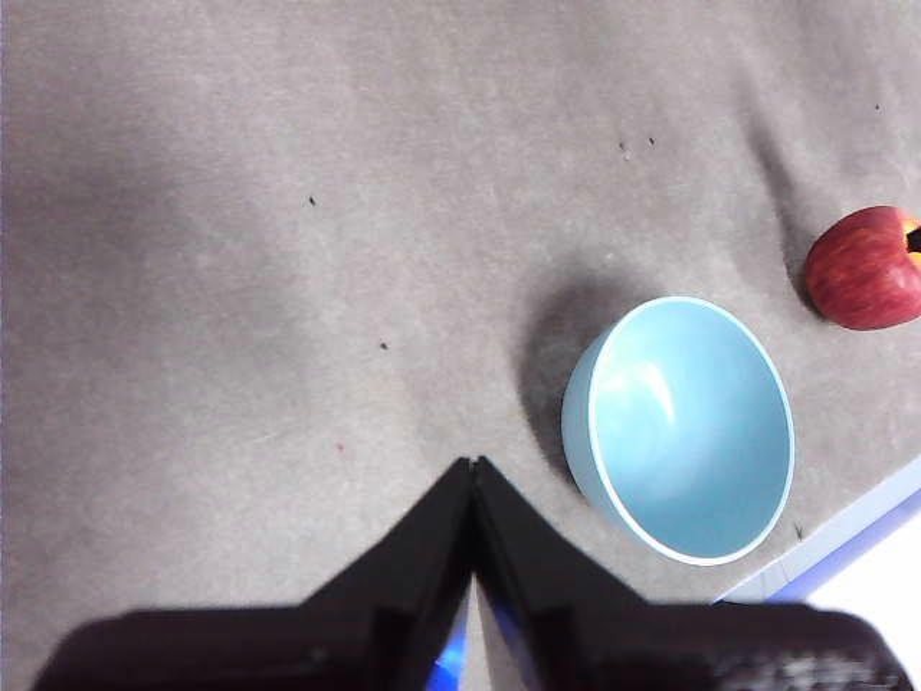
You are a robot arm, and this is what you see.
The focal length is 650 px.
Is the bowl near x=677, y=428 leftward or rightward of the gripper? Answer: right
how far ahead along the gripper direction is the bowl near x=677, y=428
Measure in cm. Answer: 20.9
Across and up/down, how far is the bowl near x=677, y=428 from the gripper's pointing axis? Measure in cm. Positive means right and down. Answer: [11.0, 9.3]
